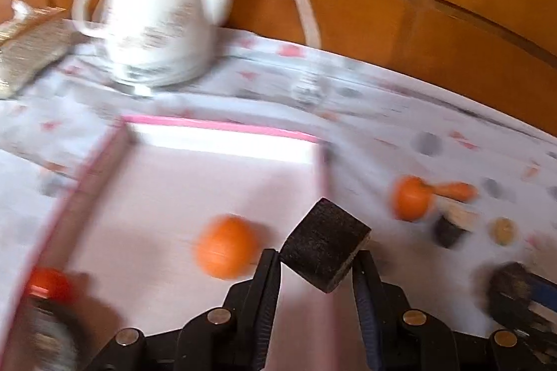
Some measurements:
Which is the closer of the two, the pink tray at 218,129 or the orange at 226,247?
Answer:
The orange.
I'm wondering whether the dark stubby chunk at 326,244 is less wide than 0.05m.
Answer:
Yes.
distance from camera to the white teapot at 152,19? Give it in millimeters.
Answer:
About 279mm.
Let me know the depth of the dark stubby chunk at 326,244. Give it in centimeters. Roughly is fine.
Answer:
About 11cm.
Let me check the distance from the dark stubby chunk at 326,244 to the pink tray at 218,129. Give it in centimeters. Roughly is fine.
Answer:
About 19cm.
